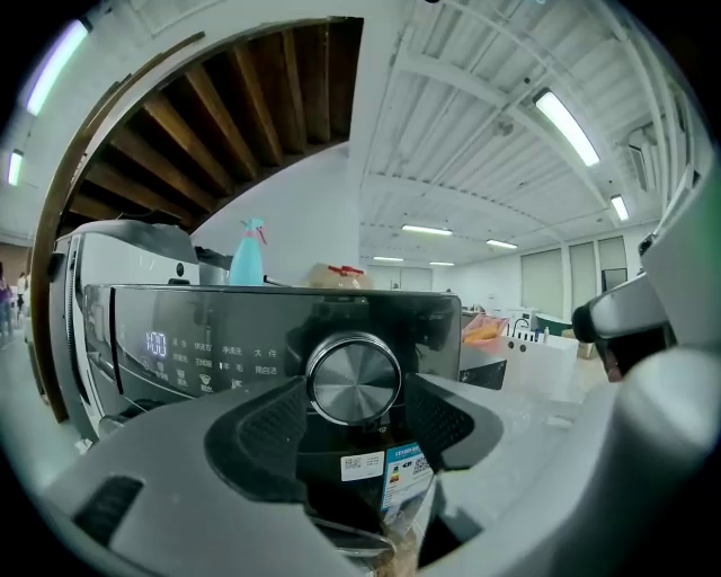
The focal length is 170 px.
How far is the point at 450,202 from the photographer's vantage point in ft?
8.48

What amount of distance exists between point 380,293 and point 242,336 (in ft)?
0.35

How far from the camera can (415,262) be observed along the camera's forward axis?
18.805 ft

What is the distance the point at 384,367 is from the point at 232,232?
1887mm

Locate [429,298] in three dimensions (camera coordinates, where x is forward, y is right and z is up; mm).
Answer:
(138, 59, -8)

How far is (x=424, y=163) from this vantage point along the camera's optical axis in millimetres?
1973

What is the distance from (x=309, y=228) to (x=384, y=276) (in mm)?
4480

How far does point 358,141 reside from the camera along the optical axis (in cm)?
140.8

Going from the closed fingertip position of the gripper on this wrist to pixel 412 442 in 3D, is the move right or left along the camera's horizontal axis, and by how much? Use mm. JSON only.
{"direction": "right", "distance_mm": 41}

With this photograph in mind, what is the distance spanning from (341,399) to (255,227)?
45.0 centimetres

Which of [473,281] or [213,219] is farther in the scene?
[473,281]

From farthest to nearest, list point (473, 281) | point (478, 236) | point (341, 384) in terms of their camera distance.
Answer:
point (473, 281) → point (478, 236) → point (341, 384)

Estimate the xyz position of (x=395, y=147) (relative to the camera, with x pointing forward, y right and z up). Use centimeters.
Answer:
(172.7, 44.0, 175.0)

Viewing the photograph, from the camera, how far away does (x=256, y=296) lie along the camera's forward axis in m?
0.11

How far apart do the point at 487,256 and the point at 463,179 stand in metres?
4.48

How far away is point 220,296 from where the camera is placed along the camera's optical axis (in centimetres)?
10.5

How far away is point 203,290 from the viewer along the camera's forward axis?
0.10 metres

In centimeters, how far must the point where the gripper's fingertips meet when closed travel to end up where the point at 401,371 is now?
3.2

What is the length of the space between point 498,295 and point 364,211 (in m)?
5.26

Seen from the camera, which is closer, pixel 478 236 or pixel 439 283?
pixel 478 236

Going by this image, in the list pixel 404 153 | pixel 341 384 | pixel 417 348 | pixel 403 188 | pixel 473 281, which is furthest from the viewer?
pixel 473 281

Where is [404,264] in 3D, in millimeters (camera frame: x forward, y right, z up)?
(5754, 1544, 849)

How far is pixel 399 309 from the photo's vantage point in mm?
131

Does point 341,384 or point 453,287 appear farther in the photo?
point 453,287

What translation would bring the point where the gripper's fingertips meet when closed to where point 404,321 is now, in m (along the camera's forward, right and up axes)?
(0.021, 0.027, 0.027)

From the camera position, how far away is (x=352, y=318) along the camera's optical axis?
0.400 ft

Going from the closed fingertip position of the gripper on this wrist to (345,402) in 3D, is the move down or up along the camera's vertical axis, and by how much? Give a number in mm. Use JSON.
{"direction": "down", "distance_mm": 20}
